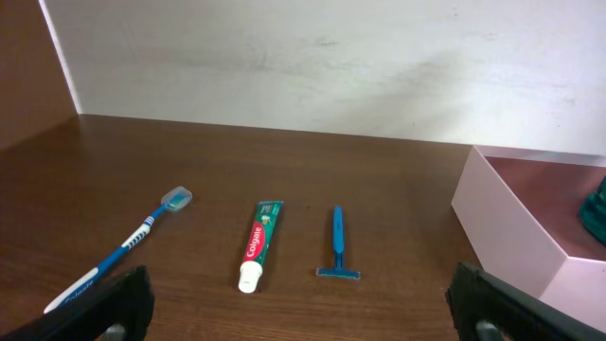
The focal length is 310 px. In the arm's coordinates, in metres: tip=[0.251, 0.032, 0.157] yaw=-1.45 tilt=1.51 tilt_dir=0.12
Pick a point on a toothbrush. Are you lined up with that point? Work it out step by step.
Toothbrush: pixel (173, 202)
Spot straight below the gripper: below the image
Gap right in the image ≈ -0.155 m
Gap up in the image ≈ 0.247 m
Image right, in the arm's axes = (cos(yaw), sin(yaw)) = (cos(-1.45), sin(-1.45)) = (0.121, -0.993)
Image up, in the arm's axes = (-sin(yaw), cos(yaw)) = (0.993, 0.121)
Move = gap right × image right + gap up × image up = -0.155 × (0.121, -0.993) + 0.247 × (0.993, 0.121) = (0.227, 0.184) m
New position = tip + move = (0.251, 0.032) + (0.227, 0.184) = (0.478, 0.216) m
Length of the move = √(0.227² + 0.184²) = 0.292 m
Lined up (within 0.02 m)? 0.292 ≥ 0.02, so no
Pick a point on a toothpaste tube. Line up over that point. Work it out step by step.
Toothpaste tube: pixel (268, 207)
Spot straight below the gripper: below the image
Gap right in the image ≈ -0.036 m
Gap up in the image ≈ 0.241 m
Image right, in the arm's axes = (cos(yaw), sin(yaw)) = (cos(-1.45), sin(-1.45)) = (0.121, -0.993)
Image up, in the arm's axes = (-sin(yaw), cos(yaw)) = (0.993, 0.121)
Move = gap right × image right + gap up × image up = -0.036 × (0.121, -0.993) + 0.241 × (0.993, 0.121) = (0.235, 0.065) m
New position = tip + move = (0.251, 0.032) + (0.235, 0.065) = (0.486, 0.097) m
Length of the move = √(0.235² + 0.065²) = 0.244 m
Lined up to begin with (within 0.02 m)? 0.244 ≥ 0.02, so no
